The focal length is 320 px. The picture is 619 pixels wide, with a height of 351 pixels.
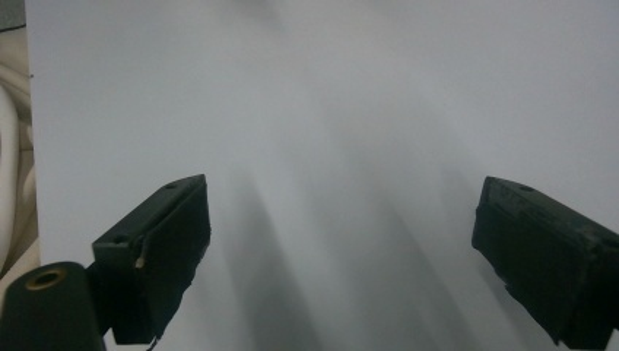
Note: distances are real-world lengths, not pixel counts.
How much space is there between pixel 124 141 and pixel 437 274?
0.486 ft

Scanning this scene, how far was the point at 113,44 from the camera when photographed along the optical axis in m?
0.182

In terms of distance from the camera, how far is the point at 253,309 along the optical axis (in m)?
0.113

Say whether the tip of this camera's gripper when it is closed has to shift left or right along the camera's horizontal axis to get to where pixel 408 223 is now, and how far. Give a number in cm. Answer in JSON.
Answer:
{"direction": "right", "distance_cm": 3.0}

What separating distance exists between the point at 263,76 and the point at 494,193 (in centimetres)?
12.3

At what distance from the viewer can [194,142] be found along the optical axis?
0.148 metres

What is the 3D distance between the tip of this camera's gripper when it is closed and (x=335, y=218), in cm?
1.9

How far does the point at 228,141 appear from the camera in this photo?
0.147 m

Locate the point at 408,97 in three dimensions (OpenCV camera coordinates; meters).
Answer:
(0.048, -0.038, 0.155)

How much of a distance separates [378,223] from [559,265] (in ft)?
0.218

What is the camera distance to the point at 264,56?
172 mm

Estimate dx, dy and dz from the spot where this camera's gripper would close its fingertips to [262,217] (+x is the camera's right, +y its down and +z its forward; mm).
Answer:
(-28, 11, 17)

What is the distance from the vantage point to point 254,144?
146 millimetres

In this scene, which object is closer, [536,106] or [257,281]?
[257,281]

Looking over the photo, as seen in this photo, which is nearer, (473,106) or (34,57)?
(473,106)

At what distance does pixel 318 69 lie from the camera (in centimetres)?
16.6

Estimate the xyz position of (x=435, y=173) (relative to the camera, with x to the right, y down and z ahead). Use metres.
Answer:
(0.054, -0.001, 0.136)

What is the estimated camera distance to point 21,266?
0.590ft

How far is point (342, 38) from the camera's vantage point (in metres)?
0.176

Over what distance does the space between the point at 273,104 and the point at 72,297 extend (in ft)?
0.391

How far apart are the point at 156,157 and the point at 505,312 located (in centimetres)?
15.3

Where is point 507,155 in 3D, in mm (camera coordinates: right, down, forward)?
(87, -8, 138)

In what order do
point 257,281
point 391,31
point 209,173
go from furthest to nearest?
1. point 391,31
2. point 209,173
3. point 257,281

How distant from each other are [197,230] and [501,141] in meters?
0.133

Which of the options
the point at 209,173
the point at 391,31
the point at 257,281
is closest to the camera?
the point at 257,281

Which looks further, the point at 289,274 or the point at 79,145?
the point at 79,145

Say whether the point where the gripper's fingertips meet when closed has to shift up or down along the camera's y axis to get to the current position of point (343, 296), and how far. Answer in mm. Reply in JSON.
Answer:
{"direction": "down", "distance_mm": 37}
